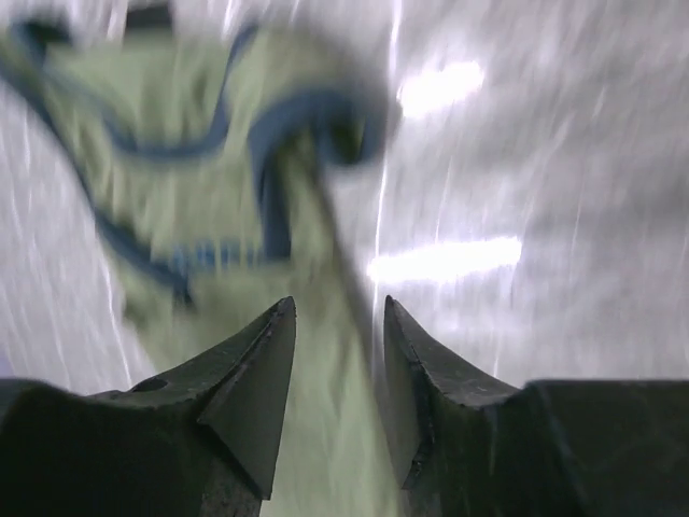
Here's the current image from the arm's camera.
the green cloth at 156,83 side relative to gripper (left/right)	Left.
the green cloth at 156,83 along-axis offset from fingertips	18.9 cm.
